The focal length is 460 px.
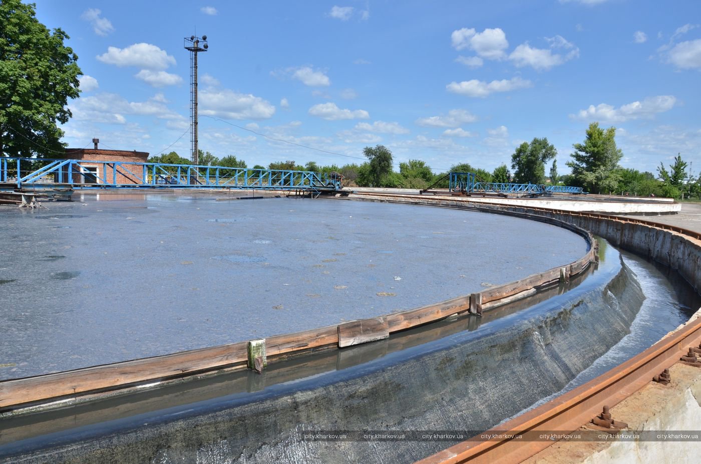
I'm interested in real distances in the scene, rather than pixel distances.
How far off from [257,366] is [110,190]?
122 feet

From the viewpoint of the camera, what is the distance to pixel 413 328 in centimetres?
641

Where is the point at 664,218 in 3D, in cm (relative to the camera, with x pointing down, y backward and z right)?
(-96, -3247, 2223)

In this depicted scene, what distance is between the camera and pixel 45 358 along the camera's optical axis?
14.9 feet

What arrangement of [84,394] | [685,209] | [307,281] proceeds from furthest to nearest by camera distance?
[685,209] → [307,281] → [84,394]

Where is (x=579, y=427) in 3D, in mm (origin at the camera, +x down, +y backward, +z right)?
(1621, -3803, 1901)

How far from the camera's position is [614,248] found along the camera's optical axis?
18.8 metres

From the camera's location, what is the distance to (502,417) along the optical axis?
5246 millimetres

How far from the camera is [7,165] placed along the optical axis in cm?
2984

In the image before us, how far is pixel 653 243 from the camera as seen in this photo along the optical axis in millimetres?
17812

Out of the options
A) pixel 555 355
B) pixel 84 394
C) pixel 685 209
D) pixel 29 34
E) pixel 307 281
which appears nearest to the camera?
pixel 84 394

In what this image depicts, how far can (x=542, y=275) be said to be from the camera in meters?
8.84

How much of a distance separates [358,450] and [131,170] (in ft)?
143

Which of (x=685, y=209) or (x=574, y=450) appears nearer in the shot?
(x=574, y=450)

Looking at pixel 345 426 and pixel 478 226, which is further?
pixel 478 226

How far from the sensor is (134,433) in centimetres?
362

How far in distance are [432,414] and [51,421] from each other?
11.5ft

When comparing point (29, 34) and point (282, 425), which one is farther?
point (29, 34)

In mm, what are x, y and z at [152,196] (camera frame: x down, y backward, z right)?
(-2583, -33281, -14350)

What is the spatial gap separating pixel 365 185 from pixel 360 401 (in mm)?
67828

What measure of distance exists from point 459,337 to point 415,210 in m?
22.2

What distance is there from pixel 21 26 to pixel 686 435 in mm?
33786

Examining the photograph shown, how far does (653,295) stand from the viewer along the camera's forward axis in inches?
467
